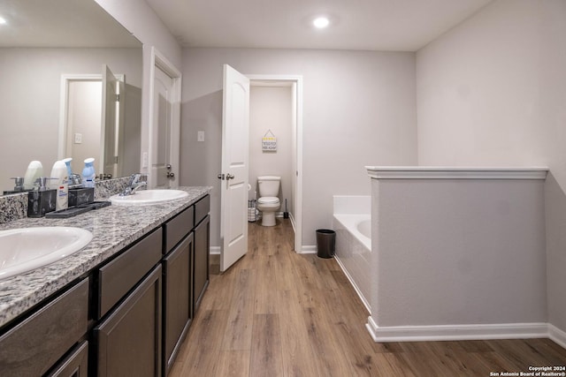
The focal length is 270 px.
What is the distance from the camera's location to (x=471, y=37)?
2.29 metres

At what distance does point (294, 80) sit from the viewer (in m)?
3.00

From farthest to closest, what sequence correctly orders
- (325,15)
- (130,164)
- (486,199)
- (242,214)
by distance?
(242,214) → (325,15) → (130,164) → (486,199)

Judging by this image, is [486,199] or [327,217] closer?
[486,199]

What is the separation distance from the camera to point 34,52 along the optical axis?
111cm

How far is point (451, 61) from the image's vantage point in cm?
255

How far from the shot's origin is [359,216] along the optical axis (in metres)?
2.96

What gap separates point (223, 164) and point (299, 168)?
0.91 metres

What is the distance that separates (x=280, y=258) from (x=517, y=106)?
240 cm

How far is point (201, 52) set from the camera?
116 inches

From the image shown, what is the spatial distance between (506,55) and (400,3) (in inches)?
35.1

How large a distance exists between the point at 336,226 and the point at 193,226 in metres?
1.74

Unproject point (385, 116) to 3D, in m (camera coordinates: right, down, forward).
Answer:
(1.20, -0.85, 3.11)

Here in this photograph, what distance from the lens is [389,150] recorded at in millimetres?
3125

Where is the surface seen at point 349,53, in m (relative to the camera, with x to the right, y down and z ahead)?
(0.77, -1.55, 3.04)

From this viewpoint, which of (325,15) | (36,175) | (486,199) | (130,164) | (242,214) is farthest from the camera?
(242,214)

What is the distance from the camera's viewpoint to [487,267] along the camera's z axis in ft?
5.39

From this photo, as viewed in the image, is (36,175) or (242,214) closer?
(36,175)

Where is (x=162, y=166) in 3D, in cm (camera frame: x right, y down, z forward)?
(-118, -22, 260)

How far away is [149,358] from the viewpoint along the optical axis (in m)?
1.02

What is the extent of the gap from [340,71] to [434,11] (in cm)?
103

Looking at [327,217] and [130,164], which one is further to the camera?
[327,217]

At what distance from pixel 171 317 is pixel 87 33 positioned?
1541 millimetres
